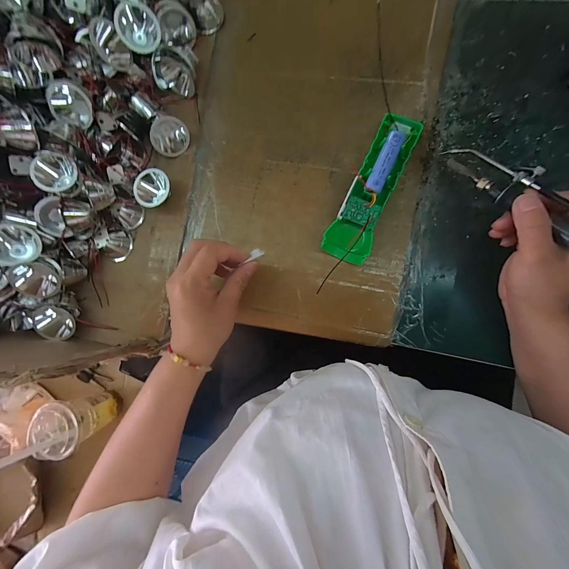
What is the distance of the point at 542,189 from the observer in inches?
8.96

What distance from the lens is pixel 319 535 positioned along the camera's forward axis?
5.91 inches

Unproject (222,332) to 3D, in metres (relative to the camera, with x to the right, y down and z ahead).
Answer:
(-0.060, 0.046, 0.264)

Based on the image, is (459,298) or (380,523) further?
(459,298)

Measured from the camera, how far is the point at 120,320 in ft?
1.098

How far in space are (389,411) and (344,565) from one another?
9.3cm

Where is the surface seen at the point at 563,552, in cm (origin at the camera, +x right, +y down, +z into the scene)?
(14.1, 13.5, 13.8)

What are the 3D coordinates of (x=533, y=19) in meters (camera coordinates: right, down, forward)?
(0.245, -0.260, 0.269)

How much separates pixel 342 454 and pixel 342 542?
0.142 ft

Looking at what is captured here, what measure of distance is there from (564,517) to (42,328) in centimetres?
46.7

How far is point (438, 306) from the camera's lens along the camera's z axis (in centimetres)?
30.7

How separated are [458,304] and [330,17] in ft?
1.149

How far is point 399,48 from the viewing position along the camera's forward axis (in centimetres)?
29.5

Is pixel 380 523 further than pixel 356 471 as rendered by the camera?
No

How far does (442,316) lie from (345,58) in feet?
1.007

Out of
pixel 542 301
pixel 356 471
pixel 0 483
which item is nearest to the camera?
pixel 356 471

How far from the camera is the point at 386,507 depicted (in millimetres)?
153

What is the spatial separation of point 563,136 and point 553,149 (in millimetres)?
13

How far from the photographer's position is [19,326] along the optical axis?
0.319 meters

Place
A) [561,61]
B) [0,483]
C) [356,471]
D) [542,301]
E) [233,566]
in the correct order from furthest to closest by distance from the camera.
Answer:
[0,483]
[561,61]
[542,301]
[356,471]
[233,566]

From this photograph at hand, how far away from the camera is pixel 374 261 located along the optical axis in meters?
0.312

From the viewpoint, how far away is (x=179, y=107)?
1.085 feet
